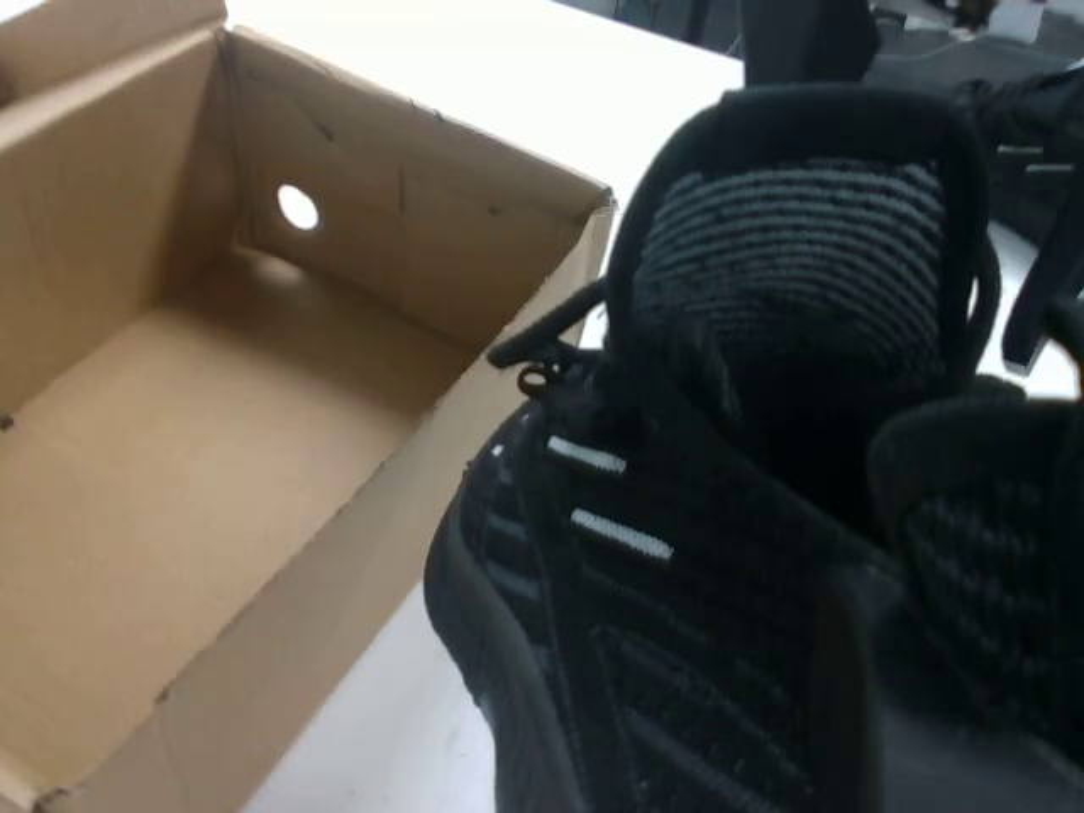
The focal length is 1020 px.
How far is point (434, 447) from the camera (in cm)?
36.0
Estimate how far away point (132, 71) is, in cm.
44.5
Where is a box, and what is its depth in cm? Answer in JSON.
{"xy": [249, 398], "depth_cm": 49.3}
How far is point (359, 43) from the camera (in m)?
0.729
